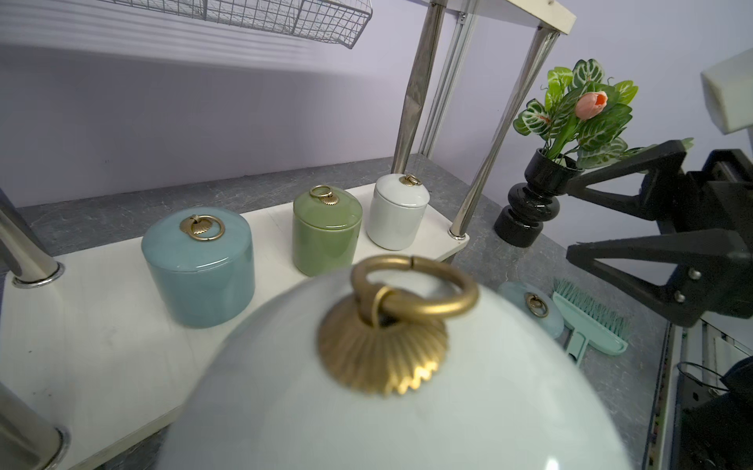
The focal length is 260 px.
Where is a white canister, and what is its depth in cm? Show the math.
Pixel: (401, 194)
Edges: (370, 205), (422, 217)
Size in the image = √((422 − 370)² + (217 − 205)²) = 53 px
True size ≈ 6.9 cm
Distance from the camera = focal length × true size / size in the image = 260 × 6.9 / 53 = 33.8 cm
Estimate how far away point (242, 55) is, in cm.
46.4
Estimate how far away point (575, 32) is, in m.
0.573
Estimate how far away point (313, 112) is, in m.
0.600
